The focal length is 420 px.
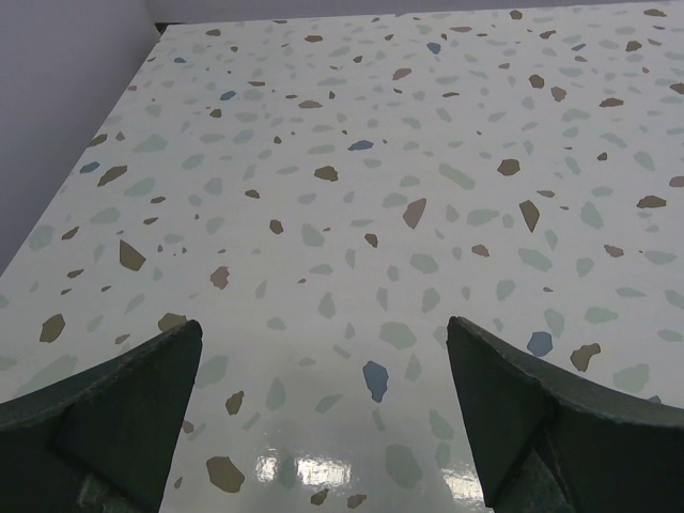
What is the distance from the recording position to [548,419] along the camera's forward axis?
0.258 feet

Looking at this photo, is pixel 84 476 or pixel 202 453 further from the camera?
pixel 202 453

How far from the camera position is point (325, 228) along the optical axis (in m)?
0.277

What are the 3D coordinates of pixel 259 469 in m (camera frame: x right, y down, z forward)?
(-0.042, 0.099, 0.194)

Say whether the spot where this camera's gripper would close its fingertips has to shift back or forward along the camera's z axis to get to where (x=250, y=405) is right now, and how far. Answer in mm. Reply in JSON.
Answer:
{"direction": "forward", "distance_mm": 64}

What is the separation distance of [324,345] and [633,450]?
18.1cm

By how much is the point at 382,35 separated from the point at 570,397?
1.385 ft

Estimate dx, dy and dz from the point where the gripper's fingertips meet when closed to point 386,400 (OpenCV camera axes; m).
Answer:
(0.027, 0.046, 0.060)

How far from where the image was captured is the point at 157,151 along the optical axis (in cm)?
34.0

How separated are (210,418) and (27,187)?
0.823ft

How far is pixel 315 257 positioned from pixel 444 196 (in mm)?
98

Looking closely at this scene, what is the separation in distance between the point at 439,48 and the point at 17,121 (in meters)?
0.366

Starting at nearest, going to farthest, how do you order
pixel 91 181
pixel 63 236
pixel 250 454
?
pixel 250 454, pixel 63 236, pixel 91 181

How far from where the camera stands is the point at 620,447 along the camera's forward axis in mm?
59

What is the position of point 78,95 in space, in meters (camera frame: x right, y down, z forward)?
(-0.249, -0.151, 0.380)

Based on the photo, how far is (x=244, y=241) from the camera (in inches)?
10.87

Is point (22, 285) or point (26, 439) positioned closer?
point (26, 439)

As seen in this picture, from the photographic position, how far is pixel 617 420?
0.063 m

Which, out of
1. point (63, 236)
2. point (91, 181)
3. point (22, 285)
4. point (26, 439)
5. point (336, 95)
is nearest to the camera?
point (26, 439)

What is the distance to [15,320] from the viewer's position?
0.255 m

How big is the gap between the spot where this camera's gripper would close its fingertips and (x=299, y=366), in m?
0.083

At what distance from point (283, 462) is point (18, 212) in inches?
10.95

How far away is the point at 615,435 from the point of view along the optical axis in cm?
6.0

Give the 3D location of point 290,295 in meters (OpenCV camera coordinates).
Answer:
(-0.035, 0.021, 0.249)

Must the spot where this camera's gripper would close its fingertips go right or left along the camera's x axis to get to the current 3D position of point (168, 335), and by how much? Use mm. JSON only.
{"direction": "left", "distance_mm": 48}

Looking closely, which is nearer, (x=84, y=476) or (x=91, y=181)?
(x=84, y=476)

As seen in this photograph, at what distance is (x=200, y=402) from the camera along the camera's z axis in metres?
0.215
